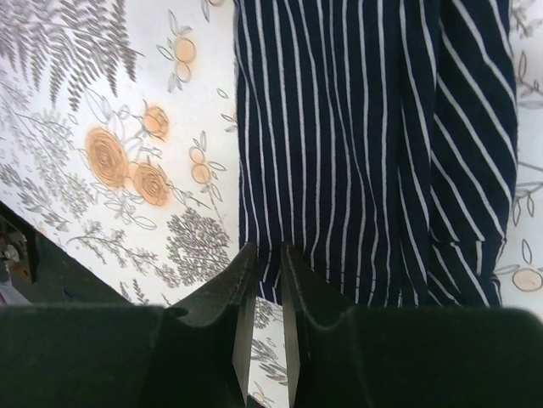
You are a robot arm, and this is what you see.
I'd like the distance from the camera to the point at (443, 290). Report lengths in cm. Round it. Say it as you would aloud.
twelve centimetres

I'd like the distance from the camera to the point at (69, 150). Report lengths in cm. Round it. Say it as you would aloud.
twenty-three centimetres

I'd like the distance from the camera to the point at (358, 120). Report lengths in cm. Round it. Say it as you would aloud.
twelve centimetres

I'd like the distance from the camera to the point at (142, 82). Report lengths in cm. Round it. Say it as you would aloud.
eighteen centimetres

